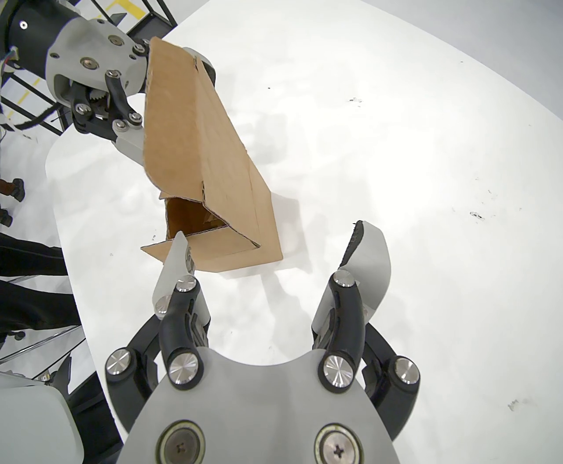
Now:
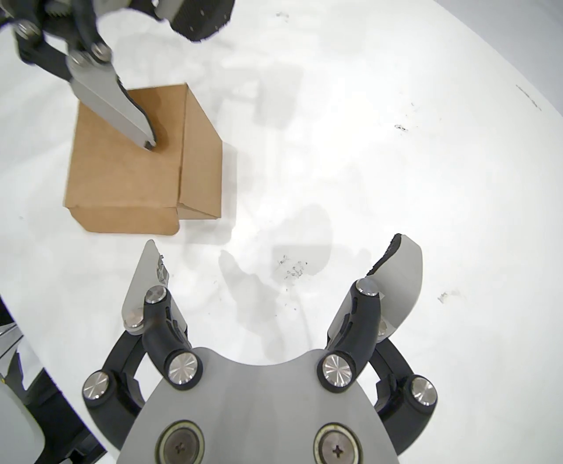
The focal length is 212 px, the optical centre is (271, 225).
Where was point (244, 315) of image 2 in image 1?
hidden
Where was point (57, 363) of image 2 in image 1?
hidden
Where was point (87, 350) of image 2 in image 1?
hidden
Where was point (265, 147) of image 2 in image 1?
[333, 222]
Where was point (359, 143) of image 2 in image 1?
[429, 227]
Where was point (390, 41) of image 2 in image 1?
[466, 125]
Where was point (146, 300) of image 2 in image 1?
on the gripper
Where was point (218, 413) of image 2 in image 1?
on the gripper
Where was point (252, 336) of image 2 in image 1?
hidden
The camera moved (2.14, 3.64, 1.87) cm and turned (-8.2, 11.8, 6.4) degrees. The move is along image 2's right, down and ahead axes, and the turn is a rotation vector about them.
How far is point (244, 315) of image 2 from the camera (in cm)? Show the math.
In image 1: hidden, so can't triangulate
Estimated depth ≈ 19.6 cm
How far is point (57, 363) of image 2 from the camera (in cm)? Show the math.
In image 1: hidden, so can't triangulate
Estimated depth ≈ 21.1 cm
